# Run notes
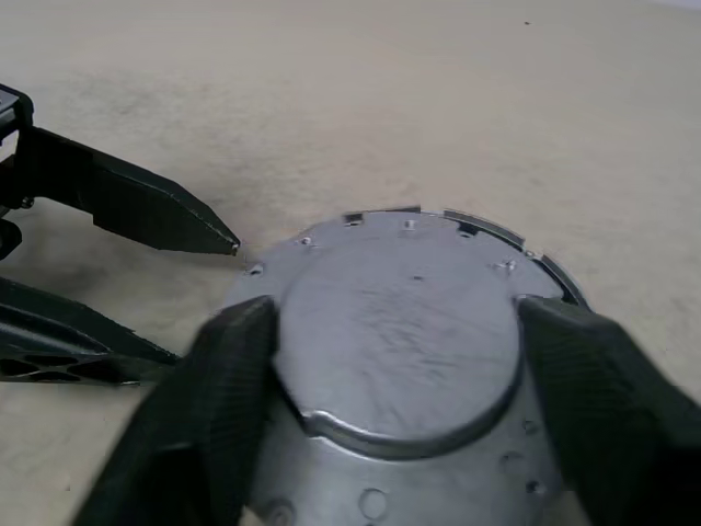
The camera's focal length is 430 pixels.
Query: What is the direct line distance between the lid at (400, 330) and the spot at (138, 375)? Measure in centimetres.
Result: around 7.2cm
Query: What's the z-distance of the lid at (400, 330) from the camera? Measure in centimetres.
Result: around 9.6cm
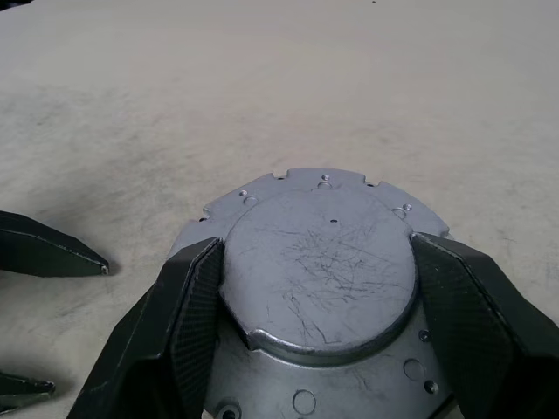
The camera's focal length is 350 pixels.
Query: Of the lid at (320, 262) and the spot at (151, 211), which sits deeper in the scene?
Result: the spot at (151, 211)
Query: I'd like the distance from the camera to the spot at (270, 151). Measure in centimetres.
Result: around 19.9cm
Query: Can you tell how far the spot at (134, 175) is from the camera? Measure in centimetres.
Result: around 19.4cm
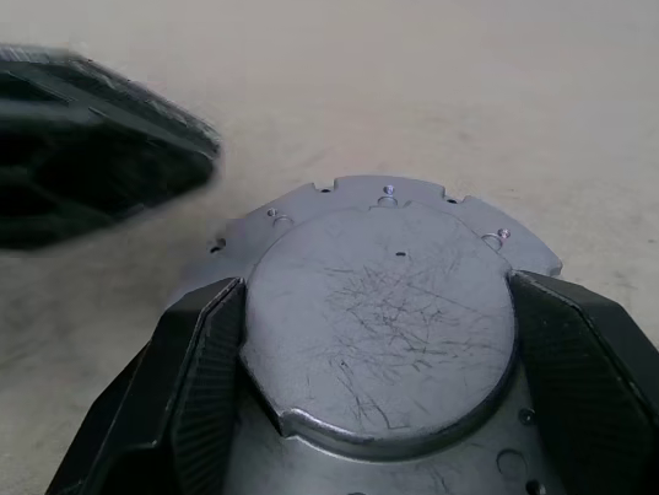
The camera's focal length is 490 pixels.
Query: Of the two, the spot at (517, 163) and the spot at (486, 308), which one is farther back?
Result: the spot at (517, 163)
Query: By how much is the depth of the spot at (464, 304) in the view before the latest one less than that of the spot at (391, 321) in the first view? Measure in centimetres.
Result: 2.7cm
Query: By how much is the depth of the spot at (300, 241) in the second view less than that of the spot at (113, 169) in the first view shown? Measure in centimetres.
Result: 4.2cm
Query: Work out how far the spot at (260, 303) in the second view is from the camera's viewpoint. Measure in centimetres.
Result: around 8.9cm
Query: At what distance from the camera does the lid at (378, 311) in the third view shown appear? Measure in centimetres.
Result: around 9.6cm
